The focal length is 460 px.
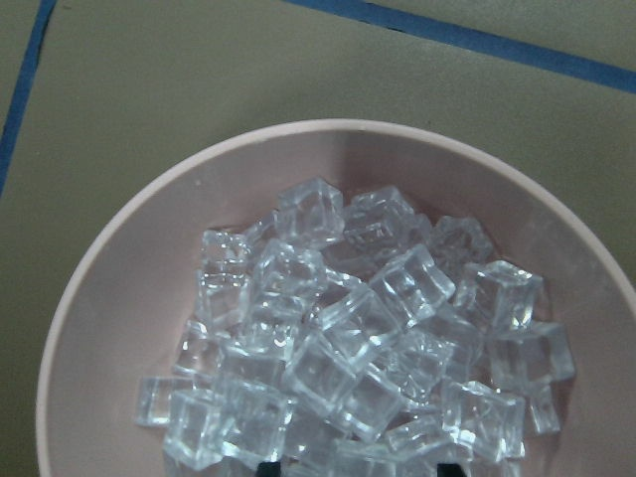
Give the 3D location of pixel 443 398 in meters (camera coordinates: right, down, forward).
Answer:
(0.049, 0.064, 0.180)

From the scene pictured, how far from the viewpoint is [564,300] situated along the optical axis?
16.5cm

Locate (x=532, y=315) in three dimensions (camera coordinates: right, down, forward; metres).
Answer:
(0.082, 0.030, 0.177)

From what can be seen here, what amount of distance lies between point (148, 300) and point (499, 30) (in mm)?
210

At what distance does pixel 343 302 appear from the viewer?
184 mm

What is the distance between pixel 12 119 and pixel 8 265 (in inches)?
3.30

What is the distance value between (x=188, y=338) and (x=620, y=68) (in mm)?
243

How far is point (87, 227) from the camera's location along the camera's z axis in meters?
0.257

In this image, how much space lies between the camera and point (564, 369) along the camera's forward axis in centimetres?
17.4

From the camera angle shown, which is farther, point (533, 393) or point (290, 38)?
point (290, 38)

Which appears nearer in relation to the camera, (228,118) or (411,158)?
(411,158)

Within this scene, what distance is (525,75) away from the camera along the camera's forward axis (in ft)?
0.748

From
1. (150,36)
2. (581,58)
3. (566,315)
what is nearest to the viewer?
(566,315)

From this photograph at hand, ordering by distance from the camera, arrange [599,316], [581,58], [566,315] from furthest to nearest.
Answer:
[581,58] > [566,315] > [599,316]

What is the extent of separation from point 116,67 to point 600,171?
10.19 inches

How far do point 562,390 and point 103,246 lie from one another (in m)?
0.176

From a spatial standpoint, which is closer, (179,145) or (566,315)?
(566,315)

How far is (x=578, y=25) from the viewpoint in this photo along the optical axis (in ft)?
0.737

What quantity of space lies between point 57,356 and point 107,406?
37mm

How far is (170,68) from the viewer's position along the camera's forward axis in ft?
0.820

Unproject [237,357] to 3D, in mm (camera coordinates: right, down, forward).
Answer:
(-33, 48, 183)

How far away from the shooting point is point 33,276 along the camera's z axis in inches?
10.31

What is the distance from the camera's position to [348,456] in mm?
180
